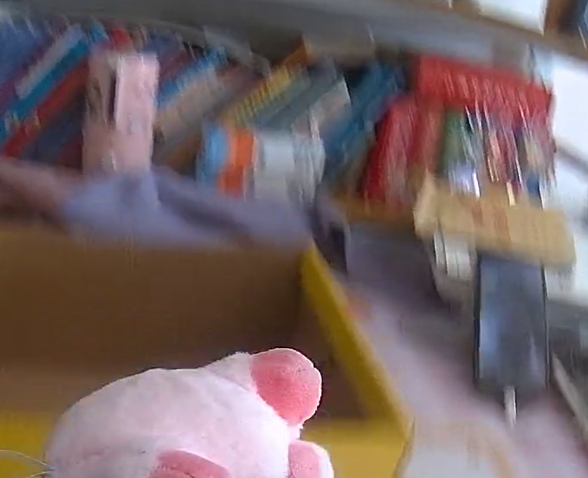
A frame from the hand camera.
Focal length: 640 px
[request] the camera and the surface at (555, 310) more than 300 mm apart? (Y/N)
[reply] Y.
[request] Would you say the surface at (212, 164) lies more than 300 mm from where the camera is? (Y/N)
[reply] Y.
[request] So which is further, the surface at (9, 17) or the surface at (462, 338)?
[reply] For the surface at (9, 17) versus the surface at (462, 338), the deeper object is the surface at (9, 17).
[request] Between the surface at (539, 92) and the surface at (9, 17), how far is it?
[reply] The estimated distance from the surface at (539, 92) to the surface at (9, 17) is 743 mm.
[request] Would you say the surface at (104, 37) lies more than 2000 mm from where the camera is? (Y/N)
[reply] N.
